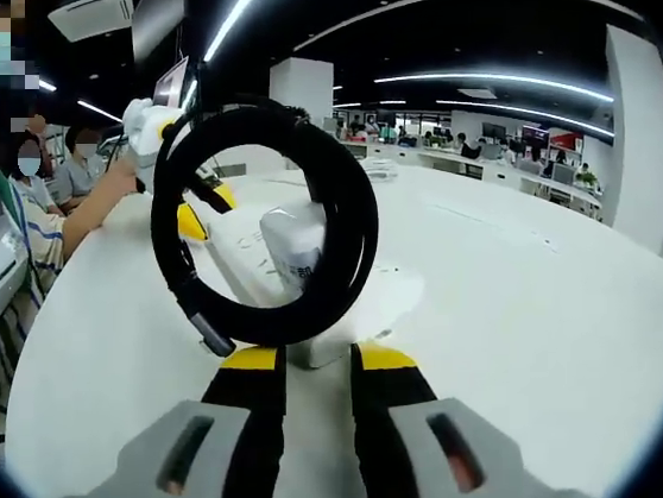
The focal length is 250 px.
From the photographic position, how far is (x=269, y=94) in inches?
195.40

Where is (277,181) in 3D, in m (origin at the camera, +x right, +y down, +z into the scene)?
(-0.129, -0.162, 0.578)

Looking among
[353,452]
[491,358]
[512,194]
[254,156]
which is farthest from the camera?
[254,156]

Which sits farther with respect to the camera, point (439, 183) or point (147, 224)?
point (439, 183)

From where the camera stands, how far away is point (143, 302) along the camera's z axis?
0.154 meters

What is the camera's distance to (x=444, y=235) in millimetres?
296

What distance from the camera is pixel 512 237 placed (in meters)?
0.302

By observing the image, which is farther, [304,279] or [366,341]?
[366,341]

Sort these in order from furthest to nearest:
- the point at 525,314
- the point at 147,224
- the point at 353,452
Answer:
the point at 147,224 > the point at 525,314 > the point at 353,452

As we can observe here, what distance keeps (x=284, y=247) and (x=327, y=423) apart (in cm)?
8.1

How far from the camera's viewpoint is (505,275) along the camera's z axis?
20.9cm

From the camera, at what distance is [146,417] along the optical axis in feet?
0.250

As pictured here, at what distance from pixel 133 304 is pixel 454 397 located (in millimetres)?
226

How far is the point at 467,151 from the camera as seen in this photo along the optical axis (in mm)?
2684

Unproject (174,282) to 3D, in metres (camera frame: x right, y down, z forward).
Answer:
(-0.063, 0.014, 0.086)

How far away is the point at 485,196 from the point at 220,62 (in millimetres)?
5791

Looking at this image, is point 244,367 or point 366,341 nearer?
point 244,367

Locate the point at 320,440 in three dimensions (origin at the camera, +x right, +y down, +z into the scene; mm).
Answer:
(-4, 83, 85)

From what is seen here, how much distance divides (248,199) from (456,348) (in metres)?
0.399

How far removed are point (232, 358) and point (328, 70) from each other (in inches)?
240.49

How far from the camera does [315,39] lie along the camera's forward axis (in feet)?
11.134

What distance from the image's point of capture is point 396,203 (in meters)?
0.422

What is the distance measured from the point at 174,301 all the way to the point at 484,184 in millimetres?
891
